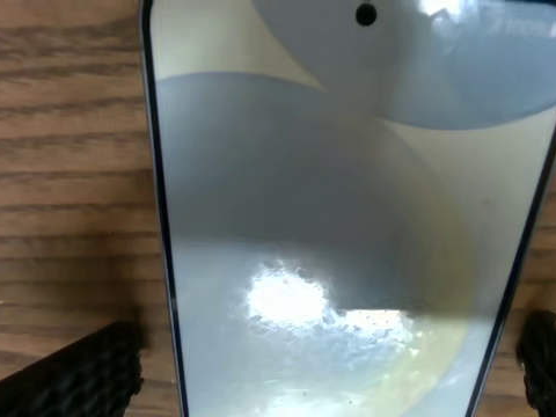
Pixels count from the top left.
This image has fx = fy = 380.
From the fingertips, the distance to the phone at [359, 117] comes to 2.2in.
